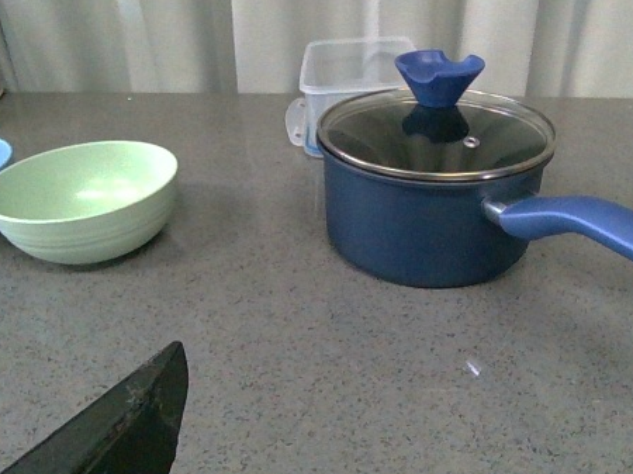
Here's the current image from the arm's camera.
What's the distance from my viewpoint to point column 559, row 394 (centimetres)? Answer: approx. 30.1cm
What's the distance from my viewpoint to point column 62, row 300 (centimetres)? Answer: approx. 39.7cm
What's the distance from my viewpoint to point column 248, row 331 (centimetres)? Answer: approx. 35.9cm
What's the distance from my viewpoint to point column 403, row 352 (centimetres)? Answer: approx. 33.5cm
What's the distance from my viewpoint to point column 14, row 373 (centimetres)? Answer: approx. 33.9cm
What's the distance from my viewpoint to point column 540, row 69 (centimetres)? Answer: approx. 74.7cm
